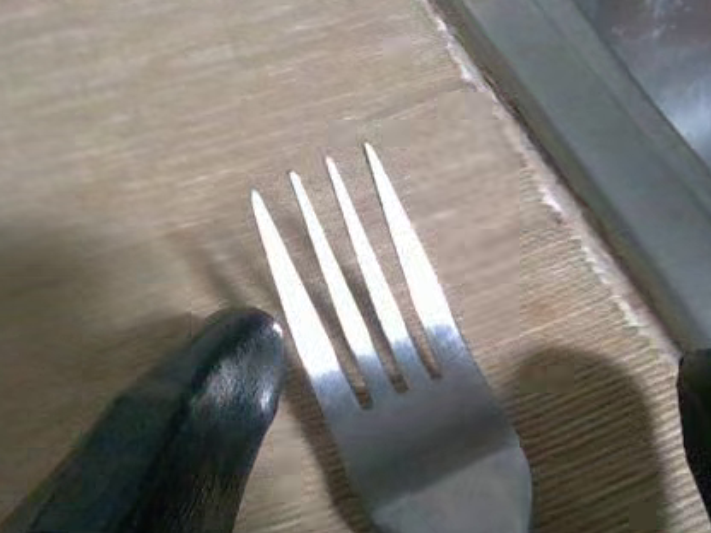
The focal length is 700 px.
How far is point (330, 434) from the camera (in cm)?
12.0
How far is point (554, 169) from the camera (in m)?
0.15
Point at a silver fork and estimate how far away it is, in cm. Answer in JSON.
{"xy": [434, 463], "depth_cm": 11.3}
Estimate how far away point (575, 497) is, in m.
0.11
